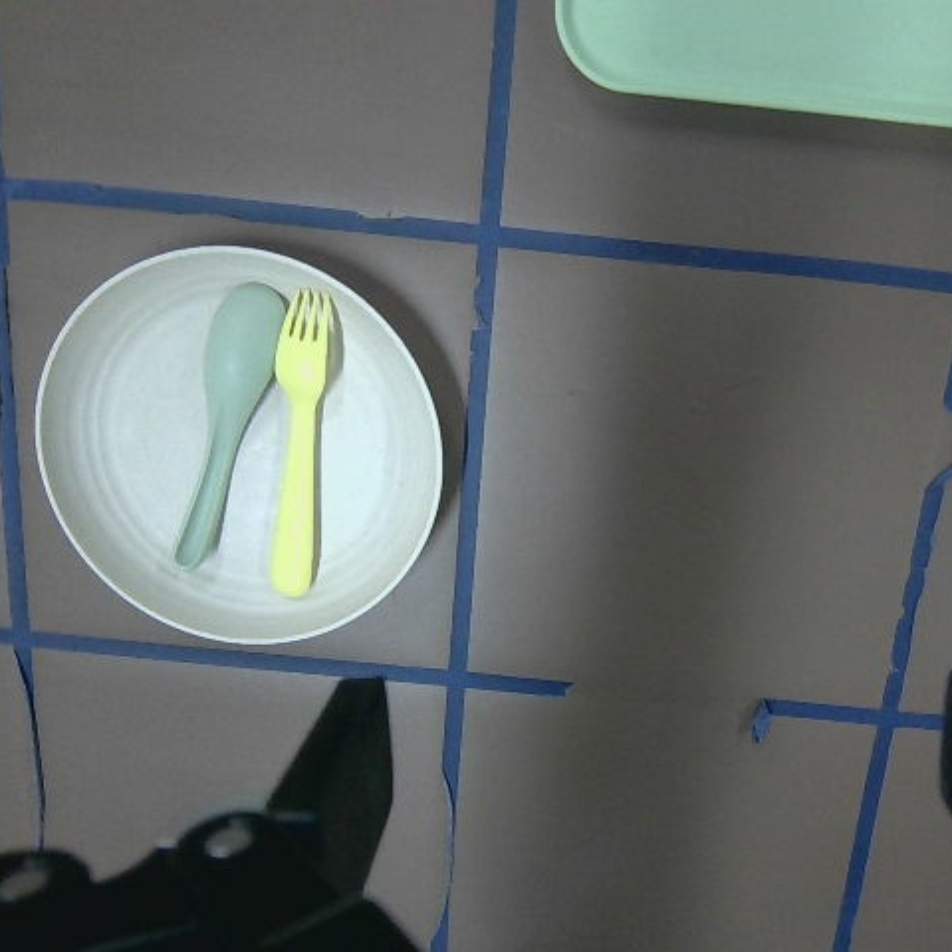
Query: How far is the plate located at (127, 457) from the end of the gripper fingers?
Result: 0.406 m from the fingertips.
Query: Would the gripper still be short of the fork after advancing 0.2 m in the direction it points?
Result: Yes
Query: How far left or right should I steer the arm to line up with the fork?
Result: 0.166 m left to line up with the fork.
